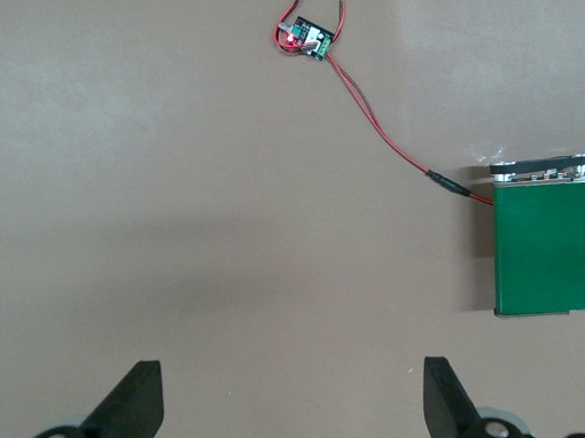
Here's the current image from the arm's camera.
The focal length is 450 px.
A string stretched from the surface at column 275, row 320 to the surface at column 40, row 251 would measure 327 mm.
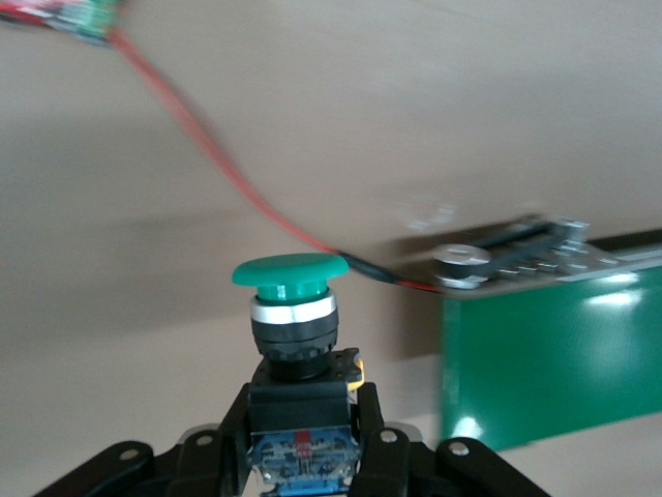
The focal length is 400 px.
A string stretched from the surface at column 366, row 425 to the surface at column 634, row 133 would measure 333 mm.
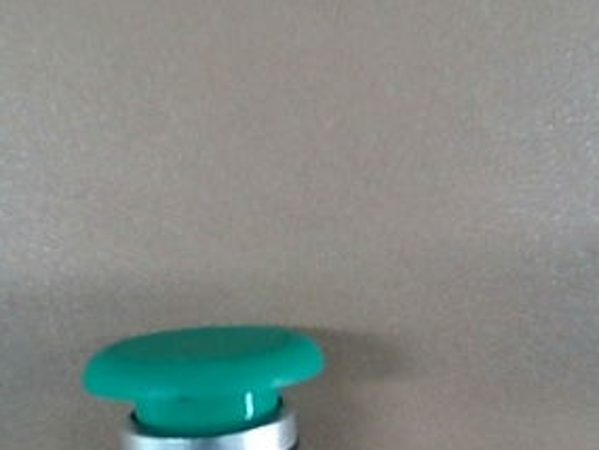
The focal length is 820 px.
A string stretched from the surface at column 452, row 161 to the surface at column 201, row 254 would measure 49 mm.
